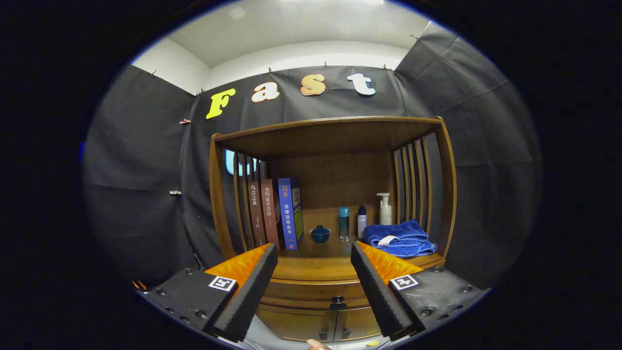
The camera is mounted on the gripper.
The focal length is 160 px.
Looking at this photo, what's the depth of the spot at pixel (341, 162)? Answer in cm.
Roughly 66.3 cm
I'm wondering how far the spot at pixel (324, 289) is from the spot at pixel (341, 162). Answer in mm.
Roughly 543 mm
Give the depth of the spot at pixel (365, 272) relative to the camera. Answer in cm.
Roughly 9.1 cm
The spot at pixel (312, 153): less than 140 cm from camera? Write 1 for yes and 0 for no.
1
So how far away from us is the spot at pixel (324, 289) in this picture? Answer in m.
Roughly 0.265 m
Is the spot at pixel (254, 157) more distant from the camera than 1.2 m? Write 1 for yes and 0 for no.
0
